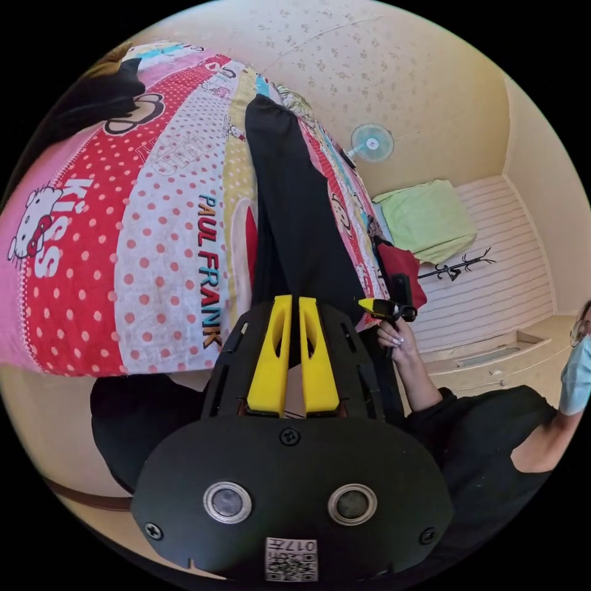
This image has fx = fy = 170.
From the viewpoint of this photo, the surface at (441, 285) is 2102 millimetres away.
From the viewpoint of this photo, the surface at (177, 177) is 167 millimetres away.
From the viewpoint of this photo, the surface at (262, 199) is 283 millimetres away.
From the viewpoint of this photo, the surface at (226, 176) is 237 millimetres away.
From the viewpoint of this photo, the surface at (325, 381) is 71 millimetres away.
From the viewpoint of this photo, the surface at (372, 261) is 808 millimetres away.
